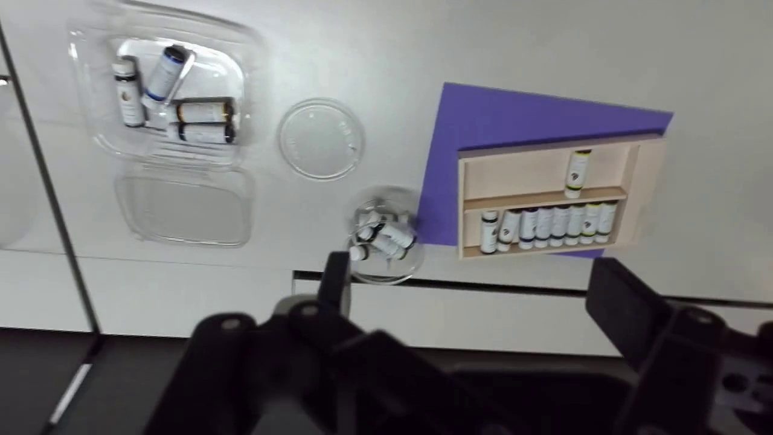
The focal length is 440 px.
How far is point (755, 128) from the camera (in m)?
0.638
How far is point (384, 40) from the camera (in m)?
0.540
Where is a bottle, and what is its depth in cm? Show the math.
Pixel: (127, 83)
Edges: (122, 58), (135, 126)
Apparent size = sqrt((135 - 122)^2 + (126 - 58)^2) = 69 px
Actual size: about 8.0 cm
Distance from the camera = focal length * actual size / apparent size = 440 * 8.0 / 69 = 51.0 cm
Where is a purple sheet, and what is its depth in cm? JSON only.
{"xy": [490, 118], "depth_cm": 60.4}
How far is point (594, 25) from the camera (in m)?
0.545
